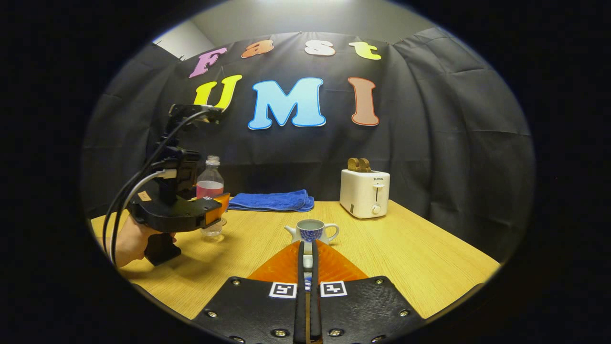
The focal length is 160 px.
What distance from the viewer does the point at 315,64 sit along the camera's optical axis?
0.63 metres

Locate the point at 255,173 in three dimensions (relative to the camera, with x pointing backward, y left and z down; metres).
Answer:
(-0.683, 0.239, -0.014)

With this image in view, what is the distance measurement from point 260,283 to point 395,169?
0.76m

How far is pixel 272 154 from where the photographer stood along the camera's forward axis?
26.40 inches

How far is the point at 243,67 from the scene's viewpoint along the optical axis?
634 mm

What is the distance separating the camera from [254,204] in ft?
1.78

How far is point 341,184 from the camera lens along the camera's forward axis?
0.62m

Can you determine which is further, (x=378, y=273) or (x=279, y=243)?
(x=279, y=243)

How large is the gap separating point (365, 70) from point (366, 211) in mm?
840

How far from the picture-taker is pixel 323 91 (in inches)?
25.20

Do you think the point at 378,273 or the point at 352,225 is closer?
the point at 378,273

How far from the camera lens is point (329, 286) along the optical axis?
0.06 meters

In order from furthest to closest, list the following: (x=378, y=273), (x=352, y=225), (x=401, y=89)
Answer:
(x=401, y=89), (x=352, y=225), (x=378, y=273)

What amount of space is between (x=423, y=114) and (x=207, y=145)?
1164 millimetres

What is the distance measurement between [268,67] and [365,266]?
1025mm

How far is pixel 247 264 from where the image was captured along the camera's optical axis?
0.747 ft

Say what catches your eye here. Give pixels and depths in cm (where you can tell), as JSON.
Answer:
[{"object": "small teapot lid", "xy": [307, 262]}, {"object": "white toaster", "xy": [365, 192], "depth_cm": 43.5}, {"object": "folded blue towel", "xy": [272, 201], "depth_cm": 56.9}, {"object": "wooden table", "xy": [429, 258]}, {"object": "white teapot", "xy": [310, 230], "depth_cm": 27.6}, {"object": "bottle", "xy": [210, 184]}]

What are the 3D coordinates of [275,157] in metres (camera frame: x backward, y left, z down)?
(-0.672, 0.138, -0.094)
